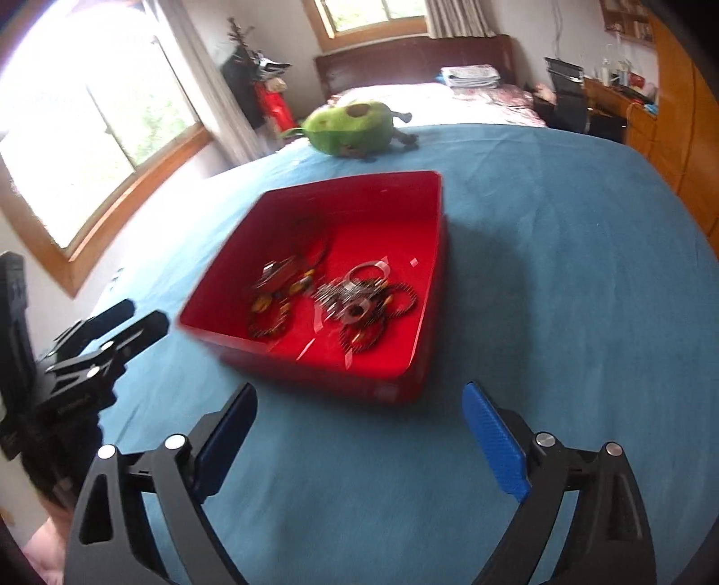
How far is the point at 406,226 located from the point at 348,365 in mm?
217

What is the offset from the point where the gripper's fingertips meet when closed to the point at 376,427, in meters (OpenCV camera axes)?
(0.012, 0.058, 0.074)

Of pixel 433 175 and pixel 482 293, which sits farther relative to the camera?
pixel 433 175

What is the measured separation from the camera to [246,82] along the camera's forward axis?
154.8cm

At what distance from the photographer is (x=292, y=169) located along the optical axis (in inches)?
21.16

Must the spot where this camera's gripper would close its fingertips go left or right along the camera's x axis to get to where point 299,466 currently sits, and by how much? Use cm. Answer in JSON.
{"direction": "left", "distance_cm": 5.1}

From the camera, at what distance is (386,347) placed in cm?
24.2

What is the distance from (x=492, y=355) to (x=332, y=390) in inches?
5.41

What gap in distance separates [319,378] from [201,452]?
141 mm

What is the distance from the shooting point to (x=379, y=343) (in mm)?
247

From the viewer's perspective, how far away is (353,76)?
189.4 cm

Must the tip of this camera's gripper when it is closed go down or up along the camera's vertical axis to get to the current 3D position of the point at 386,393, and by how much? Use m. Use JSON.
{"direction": "down", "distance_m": 0.024}

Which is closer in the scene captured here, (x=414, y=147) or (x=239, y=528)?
(x=239, y=528)

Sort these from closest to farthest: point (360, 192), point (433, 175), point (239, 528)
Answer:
point (239, 528), point (433, 175), point (360, 192)

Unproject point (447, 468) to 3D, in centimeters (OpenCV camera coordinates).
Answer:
(6.4, 11.8, 17.0)

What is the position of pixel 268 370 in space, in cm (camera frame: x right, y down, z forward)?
(-8.2, 5.7, 23.6)

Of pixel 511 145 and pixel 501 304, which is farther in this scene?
pixel 511 145

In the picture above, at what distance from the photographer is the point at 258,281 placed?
31.5cm

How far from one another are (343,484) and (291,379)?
0.334ft

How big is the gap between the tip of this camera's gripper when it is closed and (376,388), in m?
0.061

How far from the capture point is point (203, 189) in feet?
2.356

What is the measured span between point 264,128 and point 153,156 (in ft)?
3.415

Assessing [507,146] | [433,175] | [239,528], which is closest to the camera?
[239,528]

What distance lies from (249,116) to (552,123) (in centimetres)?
237.5

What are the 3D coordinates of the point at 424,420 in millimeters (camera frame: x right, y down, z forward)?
(50, 87, 196)

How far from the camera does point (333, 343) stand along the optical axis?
259 millimetres

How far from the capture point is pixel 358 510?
6.60 inches
